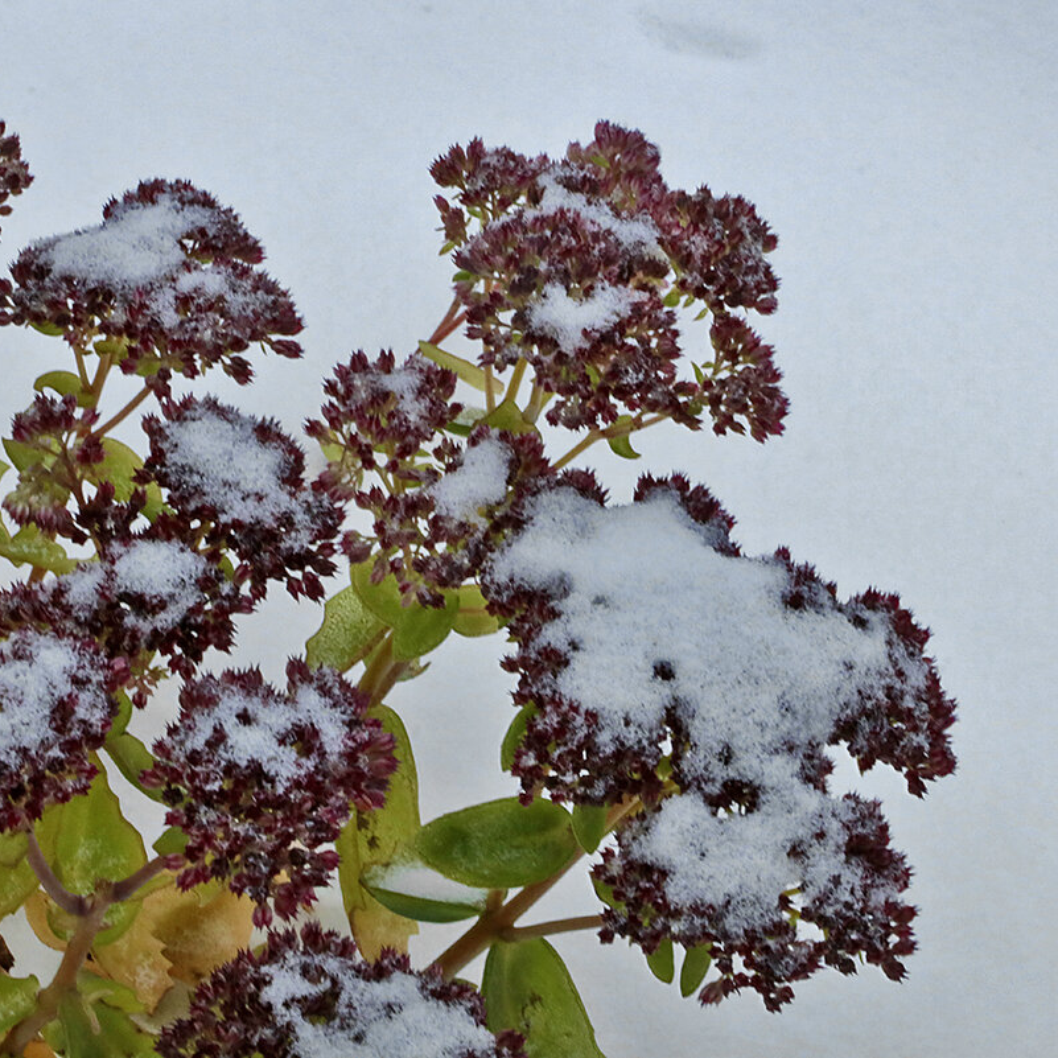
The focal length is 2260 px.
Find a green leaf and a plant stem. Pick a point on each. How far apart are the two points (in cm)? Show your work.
Green leaf: pixel (379, 846), depth ≈ 39.0 cm
Plant stem: pixel (518, 908), depth ≈ 38.2 cm
Gap across the image ≈ 2.5 cm
Depth gap = 39.0 - 38.2 = 0.8 cm
Distance = sqrt(gap across the image^2 + depth gap^2) = sqrt(2.5^2 + 0.8^2) = 2.6 cm
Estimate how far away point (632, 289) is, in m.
0.372
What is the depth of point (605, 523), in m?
0.365
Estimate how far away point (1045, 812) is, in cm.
51.7
